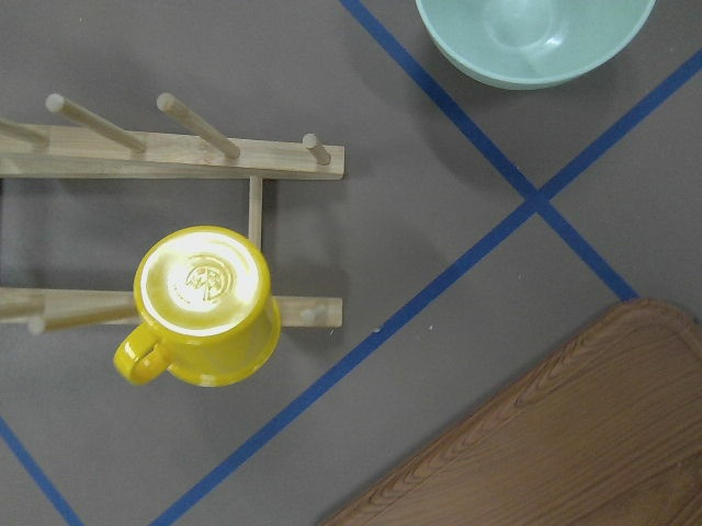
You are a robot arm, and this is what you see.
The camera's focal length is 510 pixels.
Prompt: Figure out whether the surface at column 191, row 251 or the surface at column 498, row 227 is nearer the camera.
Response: surface at column 191, row 251

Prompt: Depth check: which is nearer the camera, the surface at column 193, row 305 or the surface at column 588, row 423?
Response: surface at column 193, row 305

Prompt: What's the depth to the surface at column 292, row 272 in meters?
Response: 0.351

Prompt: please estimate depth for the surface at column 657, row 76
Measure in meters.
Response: 0.322

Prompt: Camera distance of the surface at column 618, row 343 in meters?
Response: 0.310

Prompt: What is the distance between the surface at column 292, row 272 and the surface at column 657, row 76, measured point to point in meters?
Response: 0.268

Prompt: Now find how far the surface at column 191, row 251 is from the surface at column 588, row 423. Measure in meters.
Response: 0.255

